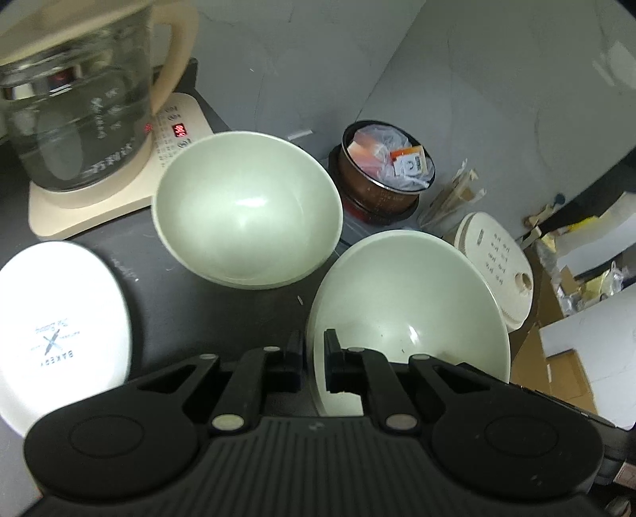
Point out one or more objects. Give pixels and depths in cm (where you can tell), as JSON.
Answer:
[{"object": "pale green bowl", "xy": [409, 302], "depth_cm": 20.9}, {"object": "glass kettle", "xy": [71, 103]}]

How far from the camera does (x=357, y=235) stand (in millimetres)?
631

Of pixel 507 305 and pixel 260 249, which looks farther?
pixel 507 305

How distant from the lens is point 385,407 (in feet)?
0.210

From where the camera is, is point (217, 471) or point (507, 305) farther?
point (507, 305)

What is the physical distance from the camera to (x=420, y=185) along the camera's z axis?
578 millimetres

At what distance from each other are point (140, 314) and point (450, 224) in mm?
650

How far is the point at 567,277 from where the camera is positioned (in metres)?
1.248

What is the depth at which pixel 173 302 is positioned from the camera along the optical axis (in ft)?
0.768

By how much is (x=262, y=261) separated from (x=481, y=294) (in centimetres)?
18.9

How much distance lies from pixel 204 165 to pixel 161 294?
0.118 metres

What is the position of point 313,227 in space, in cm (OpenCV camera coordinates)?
(-0.1, -2.9, 25.1)

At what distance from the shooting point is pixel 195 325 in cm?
23.3

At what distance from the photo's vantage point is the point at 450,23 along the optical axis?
0.465 m

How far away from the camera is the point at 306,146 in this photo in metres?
0.755

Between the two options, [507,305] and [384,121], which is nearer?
[507,305]

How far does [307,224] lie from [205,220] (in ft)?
0.303

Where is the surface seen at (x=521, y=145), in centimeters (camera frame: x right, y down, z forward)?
(46.6, -26.2, 51.9)
